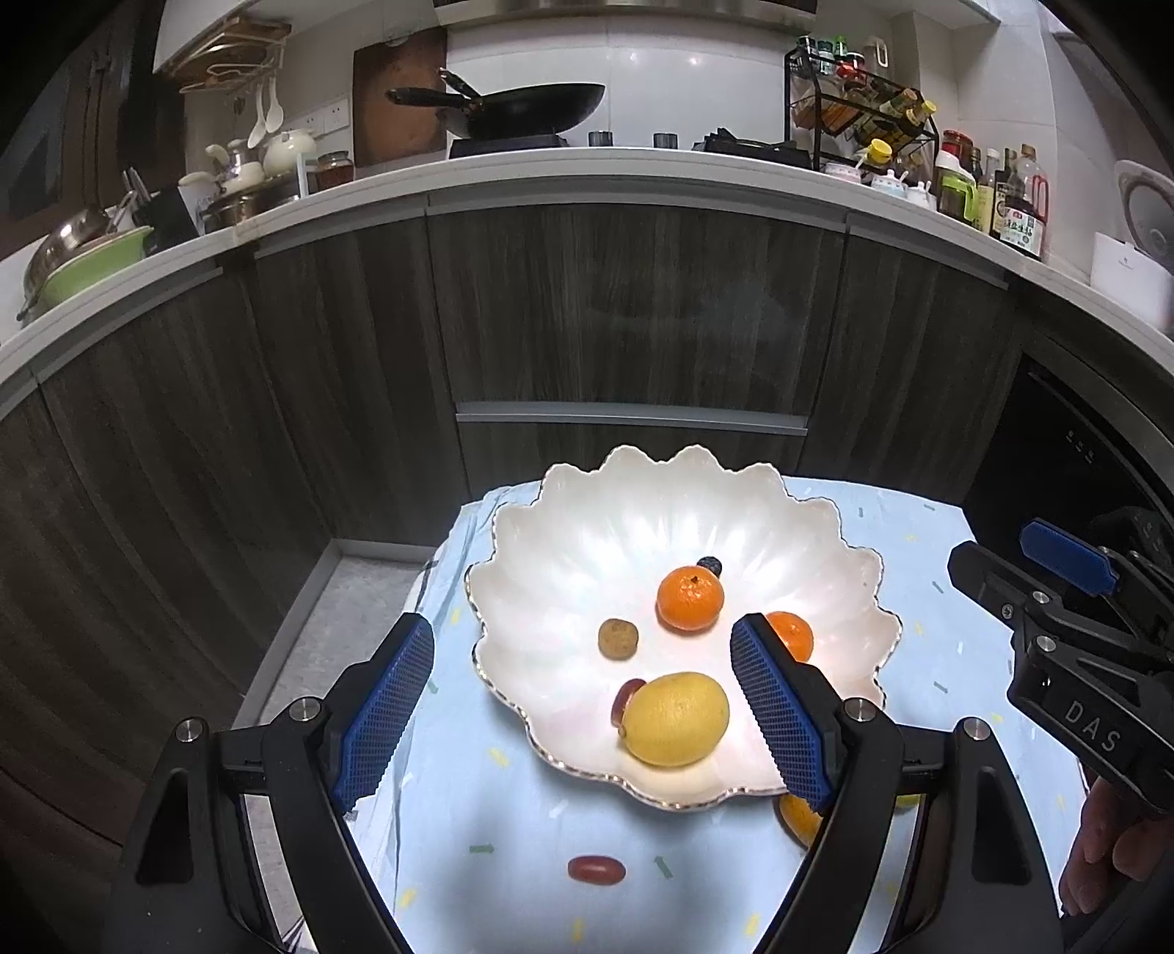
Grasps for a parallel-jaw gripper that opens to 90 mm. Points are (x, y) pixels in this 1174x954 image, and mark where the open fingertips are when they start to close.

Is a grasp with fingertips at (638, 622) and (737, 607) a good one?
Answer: Yes

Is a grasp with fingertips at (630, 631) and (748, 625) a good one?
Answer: No

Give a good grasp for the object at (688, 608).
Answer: [[642, 595], [731, 622]]

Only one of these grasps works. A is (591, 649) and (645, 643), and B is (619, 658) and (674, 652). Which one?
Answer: A

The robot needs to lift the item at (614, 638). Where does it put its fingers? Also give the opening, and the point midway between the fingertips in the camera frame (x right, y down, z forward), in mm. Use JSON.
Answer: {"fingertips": [[591, 656], [642, 631]], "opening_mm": 41, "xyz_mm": [24, 98, 297]}

